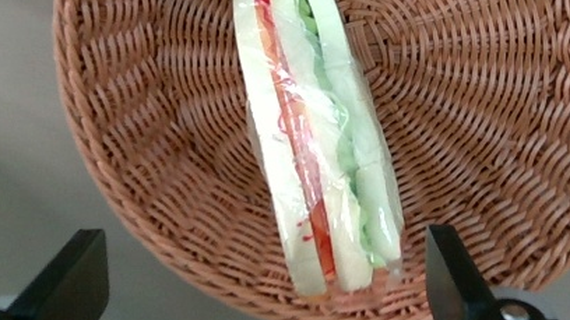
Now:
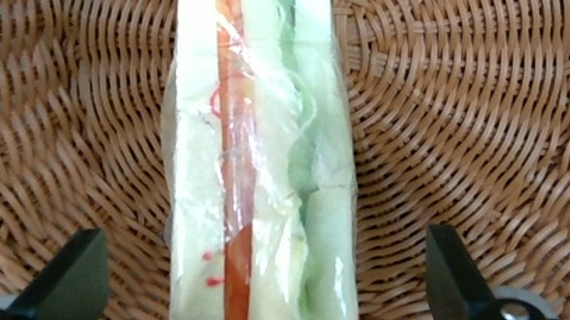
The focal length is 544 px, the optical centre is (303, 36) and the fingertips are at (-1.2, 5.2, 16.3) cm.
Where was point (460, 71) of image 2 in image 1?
[459, 45]
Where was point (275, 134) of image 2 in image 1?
[325, 138]
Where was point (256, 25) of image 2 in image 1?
[296, 62]
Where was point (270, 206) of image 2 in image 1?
[331, 185]
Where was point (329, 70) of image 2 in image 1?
[351, 84]
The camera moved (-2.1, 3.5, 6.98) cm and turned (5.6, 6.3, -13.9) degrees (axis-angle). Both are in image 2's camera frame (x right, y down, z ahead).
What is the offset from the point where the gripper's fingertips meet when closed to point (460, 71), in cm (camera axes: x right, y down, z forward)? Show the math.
Match in image 1: (459, 45)
Lens distortion: small
Without the rotation = (459, 45) rotated by (-5.6, -6.3, 13.9) degrees = (385, 127)
Disparity in x = 385 − 460 = -75 px
Pixels from centre = 385 − 303 = 82 px
Depth = (focal length × move right − pixels from centre × move ahead) ÷ disparity = (544 × (-2.1) − 82 × 6.98) ÷ (-75) = (-1142.4 − 572.36) ÷ (-75) = -1714.76 ÷ (-75) = 22.9 cm
Right of the camera = (x − centre x) × depth ÷ focal length = (460 − 303) × 22.9 ÷ 544 = 6.6 cm
Down from the camera = (y − centre y) × depth ÷ focal length = (71 − 36) × 22.9 ÷ 544 = 1.5 cm
Offset = (right, down, depth) − fingertips = (6.6, 1.5, 22.9) − (-1.2, 5.2, 16.3) = (7.8, -3.7, 6.6) cm
If I closed now, would that point be between the fingertips? no
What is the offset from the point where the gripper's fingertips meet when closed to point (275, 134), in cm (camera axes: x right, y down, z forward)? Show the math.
Match in image 1: (325, 138)
Lens distortion: small
Without the rotation = (325, 138) rotated by (-5.6, -6.3, 13.9) degrees = (233, 189)
Disparity in y = 189 − 134 = 55 px
Pixels from centre = 189 − 36 = 153 px
Depth = (focal length × move down − pixels from centre × move ahead) ÷ disparity = (544 × 3.5 − 153 × 6.98) ÷ 55 = (1904 − 1067.94) ÷ 55 = 836.06 ÷ 55 = 15.2 cm
Right of the camera = (x − centre x) × depth ÷ focal length = (275 − 303) × 15.2 ÷ 544 = -0.8 cm
Down from the camera = (y − centre y) × depth ÷ focal length = (134 − 36) × 15.2 ÷ 544 = 2.7 cm
Offset = (right, down, depth) − fingertips = (-0.8, 2.7, 15.2) − (-1.2, 5.2, 16.3) = (0.4, -2.5, -1.1) cm
If I closed now, would that point be between the fingertips? no
